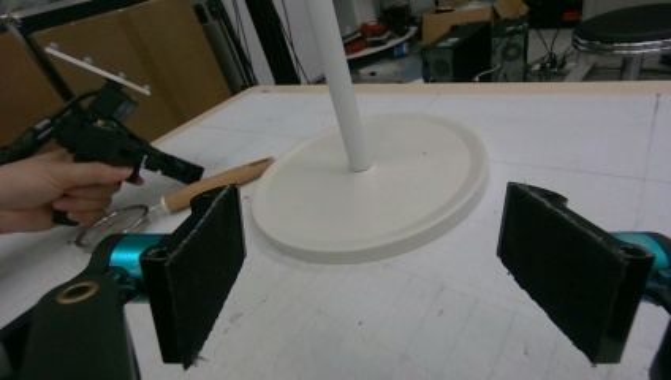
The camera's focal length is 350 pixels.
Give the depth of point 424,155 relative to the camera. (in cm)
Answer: 29.4
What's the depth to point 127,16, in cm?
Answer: 171.8
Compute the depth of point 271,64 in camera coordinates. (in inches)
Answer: 60.4
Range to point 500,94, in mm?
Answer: 376
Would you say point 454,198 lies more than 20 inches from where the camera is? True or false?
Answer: false
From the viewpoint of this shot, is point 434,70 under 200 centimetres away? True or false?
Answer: true
